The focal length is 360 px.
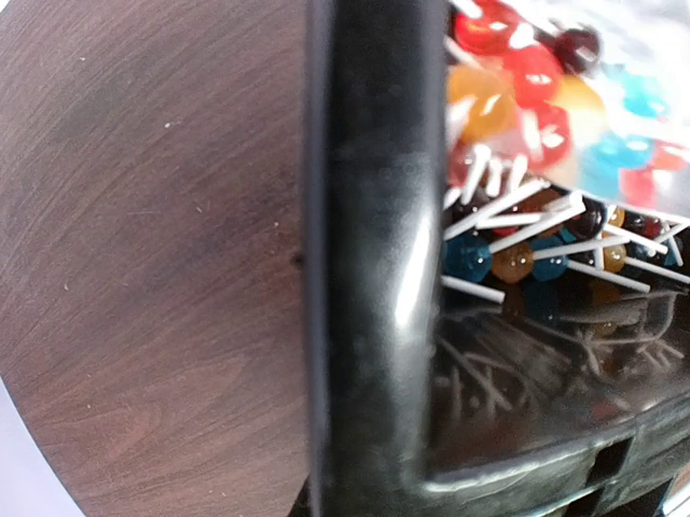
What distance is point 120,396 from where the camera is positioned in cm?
19.7

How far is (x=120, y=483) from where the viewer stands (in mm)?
205

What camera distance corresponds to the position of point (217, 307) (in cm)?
18.5

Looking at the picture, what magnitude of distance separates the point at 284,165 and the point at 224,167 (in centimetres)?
3.3

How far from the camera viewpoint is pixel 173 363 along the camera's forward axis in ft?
0.625

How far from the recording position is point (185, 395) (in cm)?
19.2

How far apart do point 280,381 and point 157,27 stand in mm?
234

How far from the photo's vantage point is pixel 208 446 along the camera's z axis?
194 mm

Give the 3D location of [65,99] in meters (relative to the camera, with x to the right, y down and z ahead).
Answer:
(-0.207, -0.122, 0.183)

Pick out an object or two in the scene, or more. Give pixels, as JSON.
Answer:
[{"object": "tray wall", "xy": [367, 269]}]

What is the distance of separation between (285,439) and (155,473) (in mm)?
109

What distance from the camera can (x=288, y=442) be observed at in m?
0.189

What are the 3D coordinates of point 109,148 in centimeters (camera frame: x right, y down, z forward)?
(-15.3, -7.6, 18.3)

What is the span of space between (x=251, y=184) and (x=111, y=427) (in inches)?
7.70

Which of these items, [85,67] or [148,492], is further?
[148,492]

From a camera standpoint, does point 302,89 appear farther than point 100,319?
No

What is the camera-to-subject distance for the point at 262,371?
0.186 m
